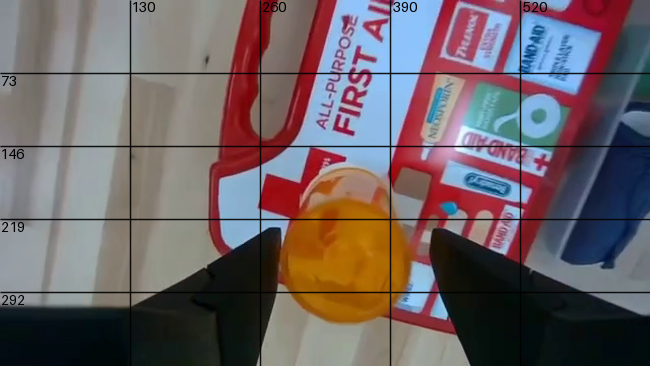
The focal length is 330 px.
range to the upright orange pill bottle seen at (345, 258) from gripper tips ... 1.6 centimetres.
